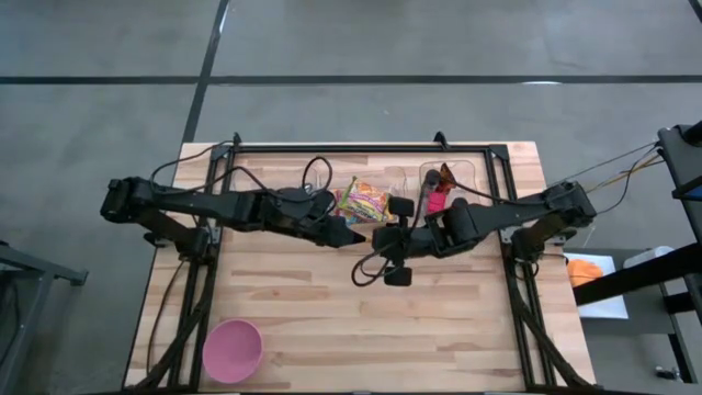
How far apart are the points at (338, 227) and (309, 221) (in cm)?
7.8
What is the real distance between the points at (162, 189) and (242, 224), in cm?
16.3
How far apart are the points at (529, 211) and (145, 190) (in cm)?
69.4
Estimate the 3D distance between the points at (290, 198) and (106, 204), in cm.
36.2
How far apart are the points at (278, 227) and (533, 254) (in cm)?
64.4
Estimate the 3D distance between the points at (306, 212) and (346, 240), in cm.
9.9
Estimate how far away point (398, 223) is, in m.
0.763
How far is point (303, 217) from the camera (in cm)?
70.7
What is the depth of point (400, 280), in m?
0.727
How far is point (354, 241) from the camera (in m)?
0.728
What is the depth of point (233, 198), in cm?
67.2
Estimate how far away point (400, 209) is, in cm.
74.3
